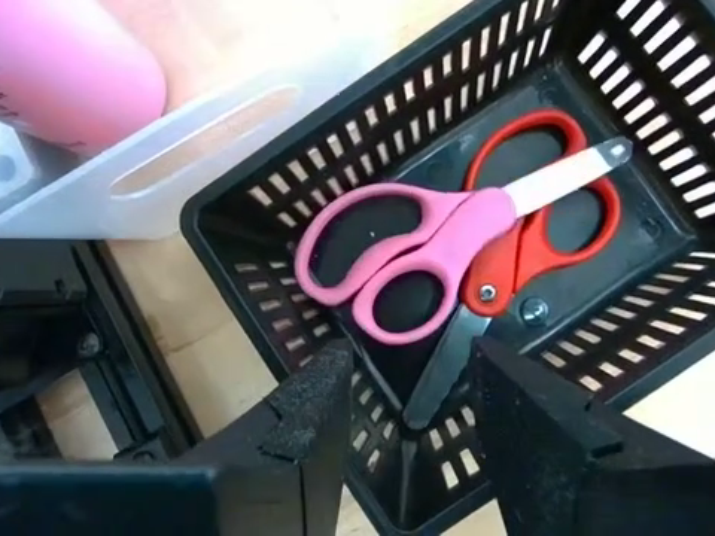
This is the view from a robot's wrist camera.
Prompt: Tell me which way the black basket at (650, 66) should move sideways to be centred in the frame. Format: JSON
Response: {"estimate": "left"}

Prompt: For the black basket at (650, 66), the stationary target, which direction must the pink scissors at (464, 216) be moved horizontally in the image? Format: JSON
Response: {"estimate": "right"}

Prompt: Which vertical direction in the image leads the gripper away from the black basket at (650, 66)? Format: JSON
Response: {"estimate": "down"}

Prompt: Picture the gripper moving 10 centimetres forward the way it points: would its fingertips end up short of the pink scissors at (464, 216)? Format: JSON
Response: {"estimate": false}

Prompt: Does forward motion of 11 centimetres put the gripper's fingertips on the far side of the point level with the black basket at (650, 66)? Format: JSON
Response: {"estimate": true}

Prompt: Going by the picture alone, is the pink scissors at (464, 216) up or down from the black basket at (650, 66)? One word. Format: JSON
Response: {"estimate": "down"}

